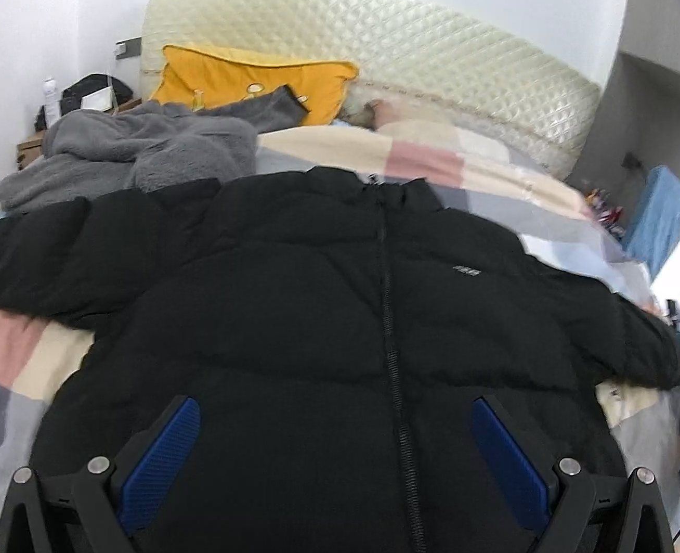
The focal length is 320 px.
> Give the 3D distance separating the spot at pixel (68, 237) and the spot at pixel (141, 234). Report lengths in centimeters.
Roughly 11.0 cm.
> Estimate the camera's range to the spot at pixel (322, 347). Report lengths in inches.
Roughly 10.1 in from the viewpoint.
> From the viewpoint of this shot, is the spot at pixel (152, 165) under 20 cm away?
no
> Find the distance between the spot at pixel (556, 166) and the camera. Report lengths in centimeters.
Roughly 103.0 cm.
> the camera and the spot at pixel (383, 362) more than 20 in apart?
no
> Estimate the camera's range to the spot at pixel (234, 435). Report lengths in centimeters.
That's 18.4 cm.
